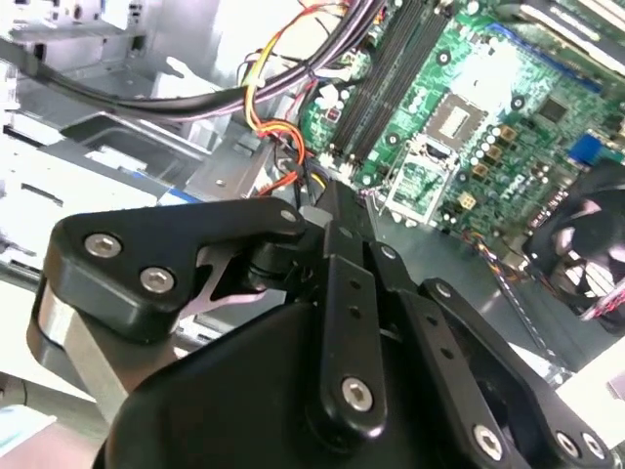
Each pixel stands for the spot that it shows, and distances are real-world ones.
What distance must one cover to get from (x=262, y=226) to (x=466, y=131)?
28.2 cm

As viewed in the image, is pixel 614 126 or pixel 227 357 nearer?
pixel 227 357

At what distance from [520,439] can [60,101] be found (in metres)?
0.26

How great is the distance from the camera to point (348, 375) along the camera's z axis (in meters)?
0.07

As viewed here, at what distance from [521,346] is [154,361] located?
0.889ft

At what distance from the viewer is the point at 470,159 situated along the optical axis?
341 mm

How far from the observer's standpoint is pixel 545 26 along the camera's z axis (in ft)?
0.75

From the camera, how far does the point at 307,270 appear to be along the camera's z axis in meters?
0.11

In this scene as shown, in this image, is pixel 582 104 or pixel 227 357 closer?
pixel 227 357

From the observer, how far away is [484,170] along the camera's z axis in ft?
1.11

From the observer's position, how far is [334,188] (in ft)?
0.50

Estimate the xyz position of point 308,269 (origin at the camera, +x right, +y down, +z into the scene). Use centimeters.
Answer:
(-0.1, 1.1, 11.1)

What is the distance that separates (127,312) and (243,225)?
39mm

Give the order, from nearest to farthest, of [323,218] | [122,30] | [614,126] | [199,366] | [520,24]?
1. [199,366]
2. [323,218]
3. [520,24]
4. [122,30]
5. [614,126]

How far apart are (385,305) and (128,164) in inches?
6.31

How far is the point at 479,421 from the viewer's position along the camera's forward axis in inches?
2.71

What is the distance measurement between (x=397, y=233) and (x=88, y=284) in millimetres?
292

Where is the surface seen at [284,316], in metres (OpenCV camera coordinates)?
(-0.006, 0.018, 0.084)

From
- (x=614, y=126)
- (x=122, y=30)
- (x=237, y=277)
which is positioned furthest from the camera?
(x=614, y=126)

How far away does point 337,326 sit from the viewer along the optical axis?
7.6cm

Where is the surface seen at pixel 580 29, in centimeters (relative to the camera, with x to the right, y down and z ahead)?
(16.1, -12.1, 22.9)

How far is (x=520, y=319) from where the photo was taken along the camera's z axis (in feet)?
0.99
